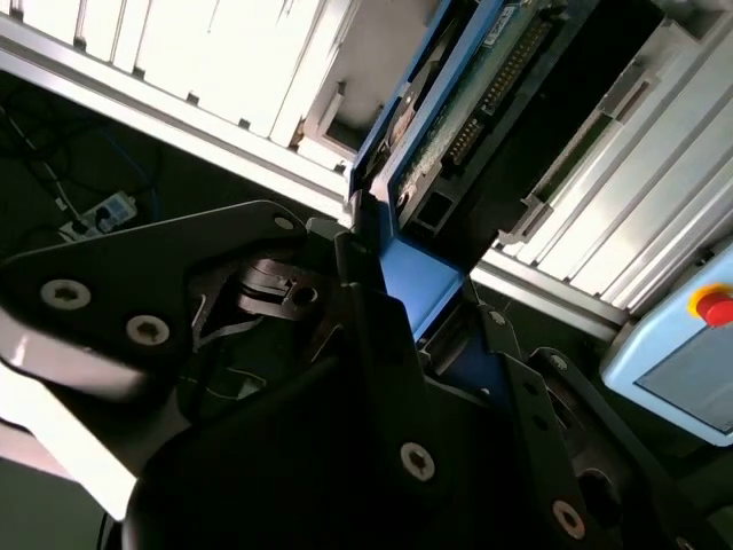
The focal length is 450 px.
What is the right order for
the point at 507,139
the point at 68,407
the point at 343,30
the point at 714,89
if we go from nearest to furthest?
1. the point at 68,407
2. the point at 507,139
3. the point at 343,30
4. the point at 714,89

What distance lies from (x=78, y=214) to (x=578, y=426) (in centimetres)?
143.7

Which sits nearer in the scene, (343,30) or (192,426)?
(192,426)

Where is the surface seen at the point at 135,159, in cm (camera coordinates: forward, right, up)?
(119.0, -60.7, 29.9)

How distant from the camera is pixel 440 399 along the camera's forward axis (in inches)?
3.52

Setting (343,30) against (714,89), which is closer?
(343,30)

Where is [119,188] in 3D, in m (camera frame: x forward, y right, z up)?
(1.225, -0.668, 0.230)

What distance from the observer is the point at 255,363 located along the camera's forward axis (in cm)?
151.1

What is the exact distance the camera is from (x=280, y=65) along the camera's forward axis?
323 mm

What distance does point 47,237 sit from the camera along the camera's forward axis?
1281 mm

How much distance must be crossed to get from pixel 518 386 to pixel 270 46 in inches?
11.94

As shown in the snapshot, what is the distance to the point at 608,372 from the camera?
452 millimetres

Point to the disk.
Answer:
[458,109]

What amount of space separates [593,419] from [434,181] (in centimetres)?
7.0

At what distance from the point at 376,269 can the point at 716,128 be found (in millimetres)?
388

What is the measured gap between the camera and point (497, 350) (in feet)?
0.367

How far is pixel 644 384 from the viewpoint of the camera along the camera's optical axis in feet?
1.502

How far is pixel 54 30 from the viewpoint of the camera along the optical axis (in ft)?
0.999
